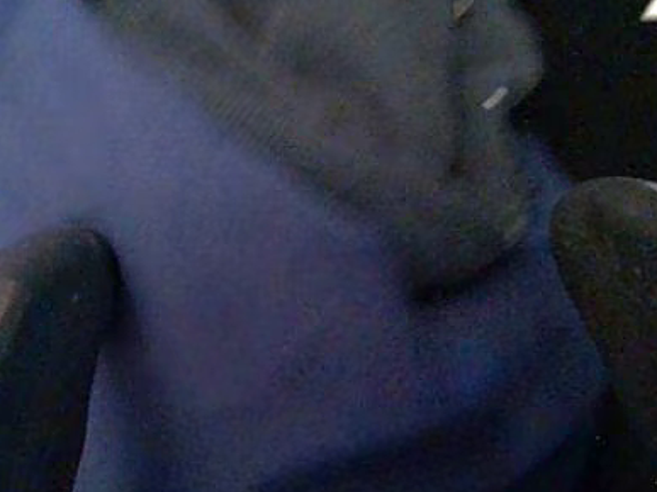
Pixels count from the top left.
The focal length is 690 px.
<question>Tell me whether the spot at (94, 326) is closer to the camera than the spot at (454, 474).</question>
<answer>Yes</answer>
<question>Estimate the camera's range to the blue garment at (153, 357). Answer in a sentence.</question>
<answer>Seen from the camera, the blue garment at (153, 357) lies at a depth of 10.0 cm.</answer>
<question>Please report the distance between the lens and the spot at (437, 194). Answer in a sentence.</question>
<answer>Looking through the camera, the spot at (437, 194) is about 10.9 cm away.</answer>
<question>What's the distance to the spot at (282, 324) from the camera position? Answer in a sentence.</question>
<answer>The distance between the lens and the spot at (282, 324) is 9.8 cm.</answer>
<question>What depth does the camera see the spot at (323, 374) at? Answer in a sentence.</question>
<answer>Along the camera's viewing axis, the spot at (323, 374) is 9.9 cm out.</answer>
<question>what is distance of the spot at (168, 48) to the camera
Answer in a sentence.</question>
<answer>The z-distance from the camera to the spot at (168, 48) is 11.7 cm.</answer>
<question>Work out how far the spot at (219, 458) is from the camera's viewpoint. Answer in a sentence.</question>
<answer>The distance from the camera to the spot at (219, 458) comes out to 10.0 cm.</answer>
